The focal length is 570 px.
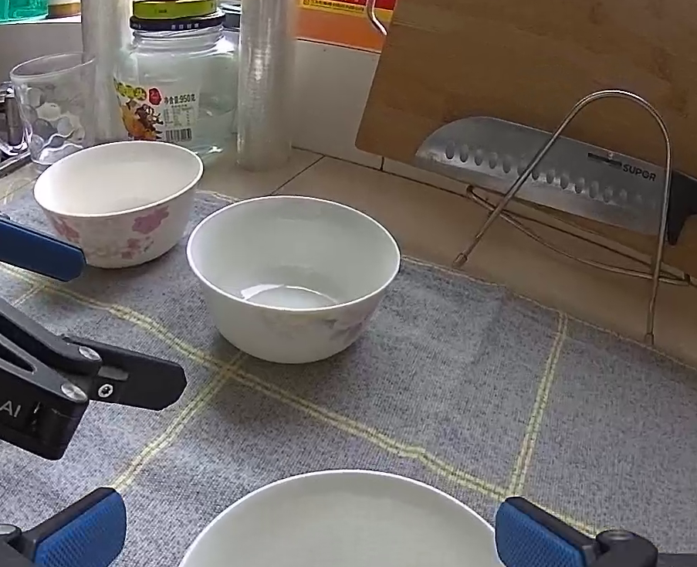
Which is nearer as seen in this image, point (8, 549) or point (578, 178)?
point (8, 549)

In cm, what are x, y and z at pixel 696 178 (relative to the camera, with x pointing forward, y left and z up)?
(30.9, -21.7, 7.2)

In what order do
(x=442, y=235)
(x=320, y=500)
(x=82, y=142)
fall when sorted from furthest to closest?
(x=82, y=142)
(x=442, y=235)
(x=320, y=500)

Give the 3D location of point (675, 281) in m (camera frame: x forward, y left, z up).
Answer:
(0.423, -0.272, 0.010)

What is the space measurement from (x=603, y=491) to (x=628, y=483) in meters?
0.018

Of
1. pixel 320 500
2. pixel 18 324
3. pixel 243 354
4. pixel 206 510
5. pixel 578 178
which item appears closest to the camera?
pixel 18 324

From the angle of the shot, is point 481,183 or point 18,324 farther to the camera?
point 481,183

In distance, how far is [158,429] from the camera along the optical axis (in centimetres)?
24.9

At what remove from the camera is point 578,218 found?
1.171 ft

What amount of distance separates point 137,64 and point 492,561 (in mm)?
439

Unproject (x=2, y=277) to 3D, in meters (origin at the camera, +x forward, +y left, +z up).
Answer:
(0.328, 0.225, 0.010)

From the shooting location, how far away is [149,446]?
240 mm

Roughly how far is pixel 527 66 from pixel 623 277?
0.578 ft

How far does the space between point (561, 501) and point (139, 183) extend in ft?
1.105

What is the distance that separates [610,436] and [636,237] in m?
0.138

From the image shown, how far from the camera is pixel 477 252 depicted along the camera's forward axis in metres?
0.408

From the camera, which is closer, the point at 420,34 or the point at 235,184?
the point at 420,34

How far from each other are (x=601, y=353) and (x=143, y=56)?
410mm

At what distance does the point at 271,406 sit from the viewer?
0.269 m

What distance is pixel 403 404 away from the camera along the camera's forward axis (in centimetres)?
27.9

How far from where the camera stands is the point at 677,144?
324mm

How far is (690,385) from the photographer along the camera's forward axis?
0.319m

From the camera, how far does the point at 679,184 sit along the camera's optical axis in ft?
1.025
